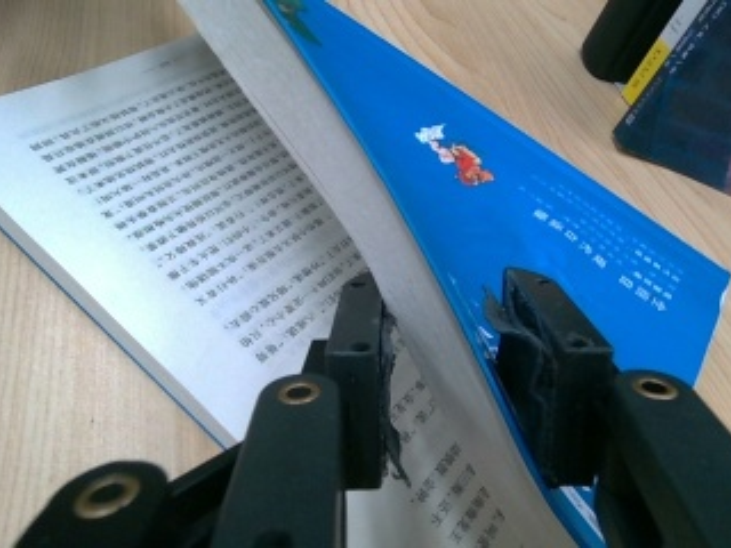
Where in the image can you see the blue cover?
[558,215]

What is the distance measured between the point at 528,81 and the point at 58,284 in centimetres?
26.1

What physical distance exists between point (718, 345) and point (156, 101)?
0.859 feet

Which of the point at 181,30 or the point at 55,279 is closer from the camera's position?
the point at 55,279

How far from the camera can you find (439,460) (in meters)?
0.15

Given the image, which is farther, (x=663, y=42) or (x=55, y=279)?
(x=663, y=42)

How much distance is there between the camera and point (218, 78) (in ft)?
0.76

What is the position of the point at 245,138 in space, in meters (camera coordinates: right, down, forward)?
(-0.050, -0.058, 0.215)

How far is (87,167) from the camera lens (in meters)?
0.19

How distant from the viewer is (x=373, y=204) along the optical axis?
3.77 inches

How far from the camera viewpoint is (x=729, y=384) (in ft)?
0.62

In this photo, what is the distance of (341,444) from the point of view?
0.204 feet

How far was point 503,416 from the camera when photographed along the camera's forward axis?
8.7 centimetres

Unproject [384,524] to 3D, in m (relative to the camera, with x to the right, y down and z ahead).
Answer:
(0.006, 0.072, 0.142)

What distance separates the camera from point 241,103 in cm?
22.5

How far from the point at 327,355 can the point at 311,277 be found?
10.8cm

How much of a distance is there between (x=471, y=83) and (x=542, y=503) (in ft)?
0.81

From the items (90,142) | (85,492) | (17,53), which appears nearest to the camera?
(85,492)
